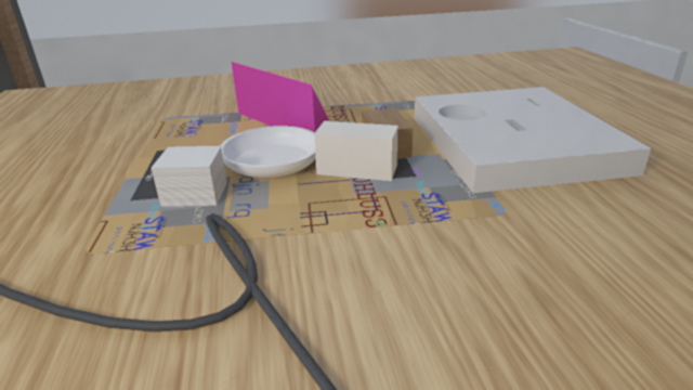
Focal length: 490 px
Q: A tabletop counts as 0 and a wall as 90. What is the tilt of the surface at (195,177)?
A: approx. 90 degrees
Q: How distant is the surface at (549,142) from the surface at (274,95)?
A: approx. 11.3 inches
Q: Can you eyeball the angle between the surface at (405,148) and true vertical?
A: approx. 0 degrees
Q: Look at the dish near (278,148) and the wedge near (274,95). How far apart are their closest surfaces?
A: approx. 0.4 inches
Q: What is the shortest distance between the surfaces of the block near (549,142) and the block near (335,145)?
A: approx. 2.0 inches
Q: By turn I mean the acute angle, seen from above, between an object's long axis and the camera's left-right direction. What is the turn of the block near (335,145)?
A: approx. 14 degrees
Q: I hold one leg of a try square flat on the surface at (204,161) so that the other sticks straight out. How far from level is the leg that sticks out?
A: approx. 88 degrees
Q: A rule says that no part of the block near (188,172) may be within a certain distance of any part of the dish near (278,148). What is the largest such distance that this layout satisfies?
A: approx. 0.2 inches
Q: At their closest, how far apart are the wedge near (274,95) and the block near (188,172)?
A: approx. 4.4 inches
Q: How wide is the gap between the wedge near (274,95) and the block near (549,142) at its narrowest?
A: approx. 3.8 inches
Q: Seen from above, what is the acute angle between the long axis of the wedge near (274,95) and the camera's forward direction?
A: approx. 43 degrees
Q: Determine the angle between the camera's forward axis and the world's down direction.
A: approx. 61 degrees
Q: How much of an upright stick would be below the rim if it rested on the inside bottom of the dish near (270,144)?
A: approx. 0.6 inches
